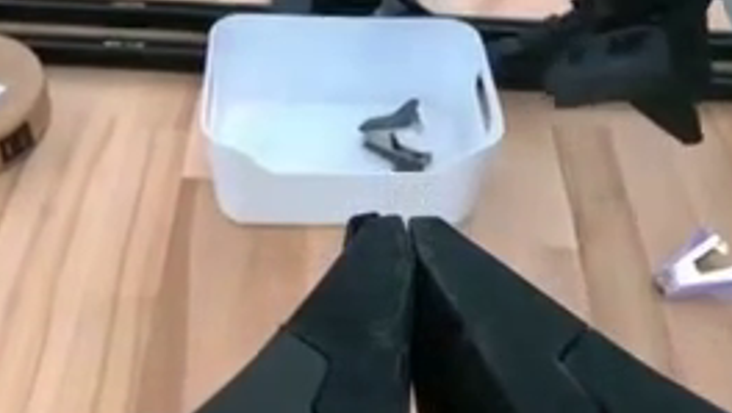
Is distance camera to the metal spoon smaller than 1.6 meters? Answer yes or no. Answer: I can't see the metal spoon here.
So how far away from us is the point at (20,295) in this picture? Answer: 0.563 meters
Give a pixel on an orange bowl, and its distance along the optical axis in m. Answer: I don't see the orange bowl anywhere in the frame.
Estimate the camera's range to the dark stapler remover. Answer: 0.664 meters
